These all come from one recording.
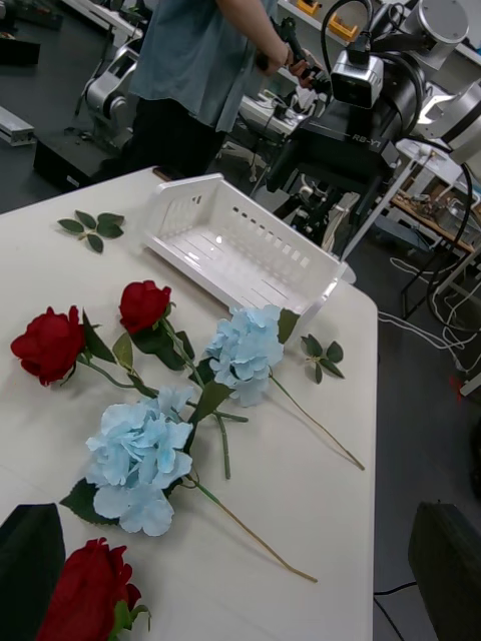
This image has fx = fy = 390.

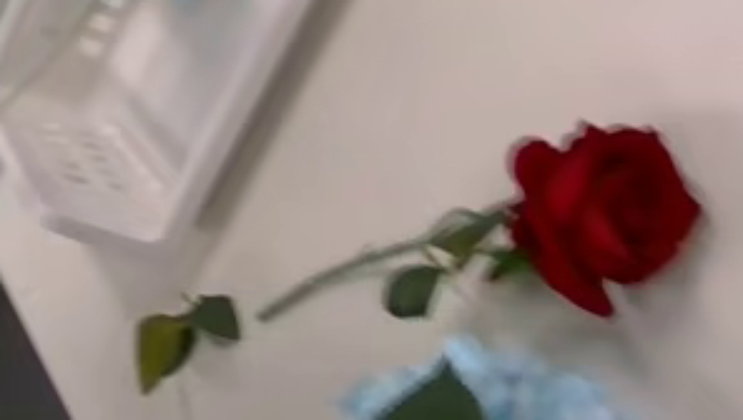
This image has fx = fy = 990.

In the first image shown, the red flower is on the left.
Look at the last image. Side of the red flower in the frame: right.
